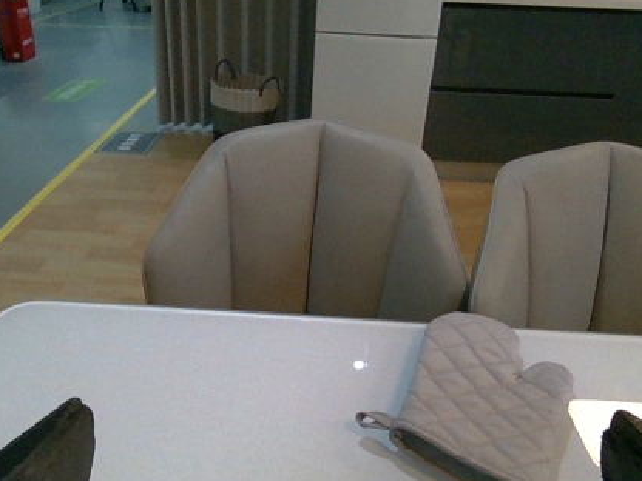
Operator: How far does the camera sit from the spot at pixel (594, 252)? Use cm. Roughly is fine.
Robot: The spot at pixel (594, 252) sits about 93 centimeters away.
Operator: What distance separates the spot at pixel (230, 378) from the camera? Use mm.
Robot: The depth is 658 millimeters.
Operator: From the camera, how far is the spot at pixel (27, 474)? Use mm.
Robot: I'd estimate 75 millimeters.
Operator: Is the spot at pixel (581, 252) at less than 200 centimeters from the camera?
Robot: Yes
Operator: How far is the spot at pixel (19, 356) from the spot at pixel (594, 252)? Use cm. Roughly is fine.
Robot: That's roughly 80 centimeters.
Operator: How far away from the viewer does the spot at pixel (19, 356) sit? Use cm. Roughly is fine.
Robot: Around 67 centimeters.
